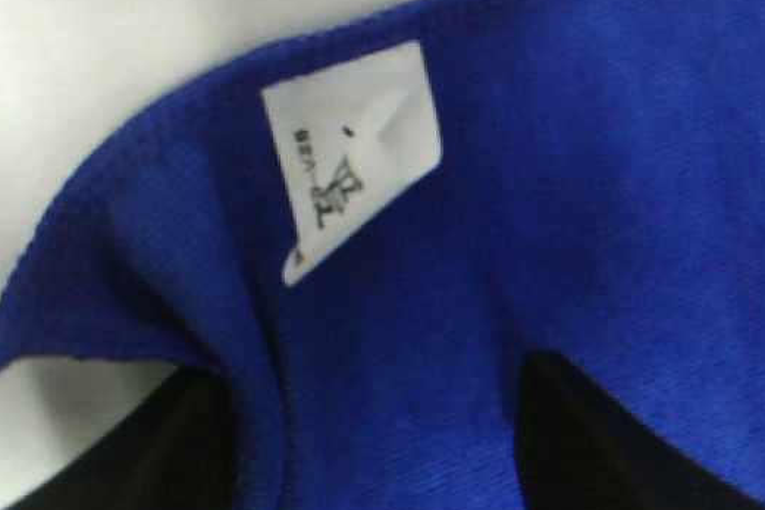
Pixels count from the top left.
> What translation of the gripper, in its own frame, lands the fingertips on the blue towel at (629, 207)?
A) 0.045 m to the left / 0.030 m up / 0.015 m forward
B) 0.045 m to the right / 0.030 m up / 0.015 m forward
C) 0.045 m to the left / 0.030 m down / 0.015 m forward
D) 0.045 m to the right / 0.030 m down / 0.015 m forward
B)
